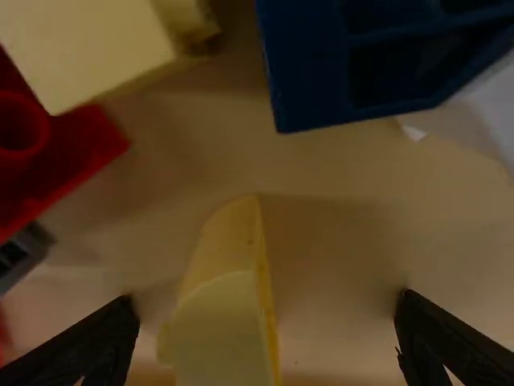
Is this statement false or true: the cream block at pixel x=89, y=48 is not to the left of the pale yellow curved block at pixel x=226, y=322? -> false
To narrow the gap between the pale yellow curved block at pixel x=226, y=322 and the dark blue block at pixel x=321, y=72 by nudging only the dark blue block at pixel x=321, y=72, which side of the dark blue block at pixel x=321, y=72 do you touch, left or right, in the camera's view? -> right
Measured horizontally, which is nearer the right border of the photo: the cream block at pixel x=89, y=48 or the dark blue block at pixel x=321, y=72? -> the dark blue block
Suppose the image is a map with north at the top. Is the cream block at pixel x=89, y=48 north of the pale yellow curved block at pixel x=226, y=322? -> yes
